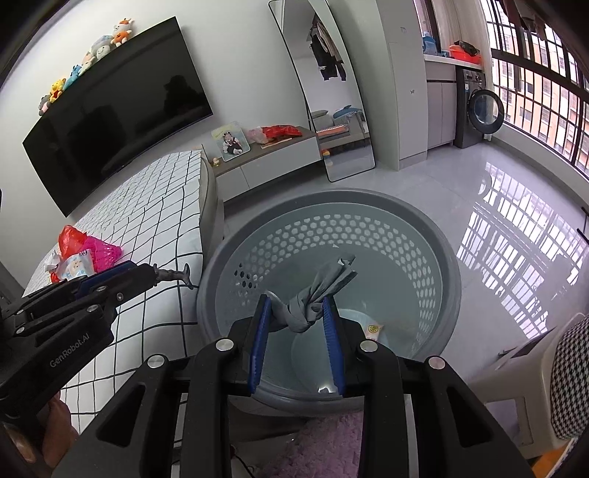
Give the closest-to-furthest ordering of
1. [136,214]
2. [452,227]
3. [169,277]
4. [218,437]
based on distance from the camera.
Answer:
[218,437], [169,277], [136,214], [452,227]

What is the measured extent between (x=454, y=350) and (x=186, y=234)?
936 mm

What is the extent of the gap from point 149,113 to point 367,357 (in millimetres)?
1598

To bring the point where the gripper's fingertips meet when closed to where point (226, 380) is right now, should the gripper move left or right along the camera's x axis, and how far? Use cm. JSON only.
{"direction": "left", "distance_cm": 2.4}

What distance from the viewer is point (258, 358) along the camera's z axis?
0.251ft

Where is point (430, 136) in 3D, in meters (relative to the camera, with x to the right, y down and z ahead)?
(1.132, -0.966, 1.479)

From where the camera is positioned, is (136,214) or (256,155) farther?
(256,155)

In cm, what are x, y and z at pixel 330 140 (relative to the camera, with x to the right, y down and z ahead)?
(23.9, -77.6, 144.4)

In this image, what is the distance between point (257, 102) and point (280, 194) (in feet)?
2.28

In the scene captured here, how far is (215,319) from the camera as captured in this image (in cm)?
20.7

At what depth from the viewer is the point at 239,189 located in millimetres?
1425

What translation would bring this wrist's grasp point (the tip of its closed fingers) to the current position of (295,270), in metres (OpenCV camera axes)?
(-0.002, -0.005, 0.234)

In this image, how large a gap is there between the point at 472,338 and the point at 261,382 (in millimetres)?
929

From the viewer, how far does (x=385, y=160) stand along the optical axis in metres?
1.57

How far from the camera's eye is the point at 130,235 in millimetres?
316

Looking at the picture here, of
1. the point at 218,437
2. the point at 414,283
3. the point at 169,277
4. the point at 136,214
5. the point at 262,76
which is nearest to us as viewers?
the point at 218,437

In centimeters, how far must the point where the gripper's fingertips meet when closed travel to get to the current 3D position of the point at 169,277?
10.3

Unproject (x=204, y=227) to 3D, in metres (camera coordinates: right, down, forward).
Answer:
(-0.117, -0.030, 0.274)

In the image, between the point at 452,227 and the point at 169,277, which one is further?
the point at 452,227

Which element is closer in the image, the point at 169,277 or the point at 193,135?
the point at 169,277

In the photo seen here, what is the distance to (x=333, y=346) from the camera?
3.24 inches

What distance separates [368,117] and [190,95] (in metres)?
1.25

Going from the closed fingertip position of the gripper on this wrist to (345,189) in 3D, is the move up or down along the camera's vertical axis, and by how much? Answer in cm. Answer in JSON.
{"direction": "up", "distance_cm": 11.8}

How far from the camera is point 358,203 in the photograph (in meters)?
0.29

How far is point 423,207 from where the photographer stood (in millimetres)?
1209

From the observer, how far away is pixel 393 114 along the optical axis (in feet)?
4.02

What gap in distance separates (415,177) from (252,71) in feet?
4.43
